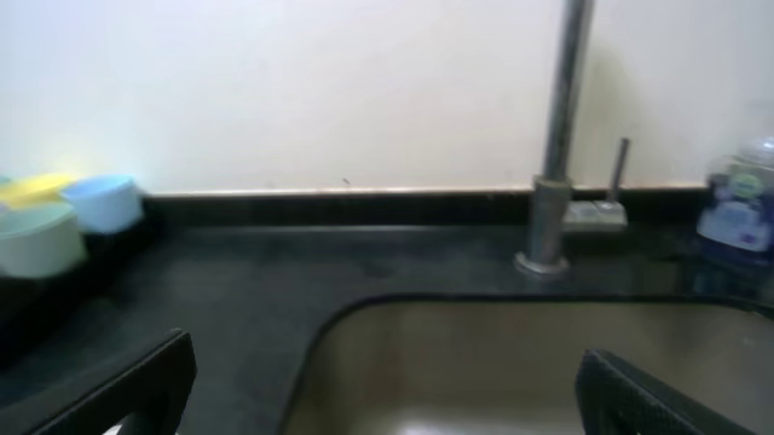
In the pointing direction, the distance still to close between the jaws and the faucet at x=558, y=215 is 284mm.
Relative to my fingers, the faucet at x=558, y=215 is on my right.
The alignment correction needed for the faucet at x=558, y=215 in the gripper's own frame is 167mm to the right and 106mm down.
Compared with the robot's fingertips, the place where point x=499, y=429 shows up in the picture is lower.
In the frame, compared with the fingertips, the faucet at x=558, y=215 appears higher.
